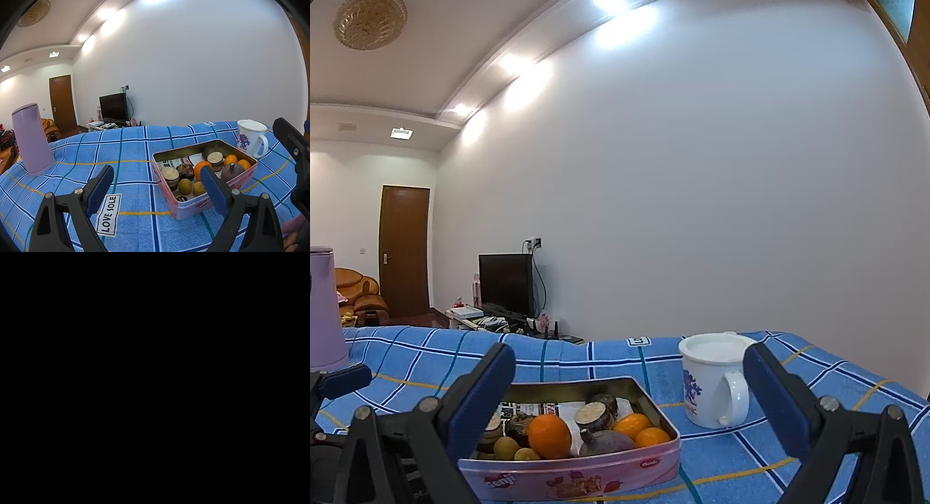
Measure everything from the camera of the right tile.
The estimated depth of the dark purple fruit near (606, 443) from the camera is 186 millimetres.
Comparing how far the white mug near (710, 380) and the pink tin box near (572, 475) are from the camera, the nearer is the pink tin box.
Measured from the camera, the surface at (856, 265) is 801 millimetres away.
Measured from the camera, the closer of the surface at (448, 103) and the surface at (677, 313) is the surface at (677, 313).
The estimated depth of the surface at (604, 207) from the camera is 1605 millimetres.
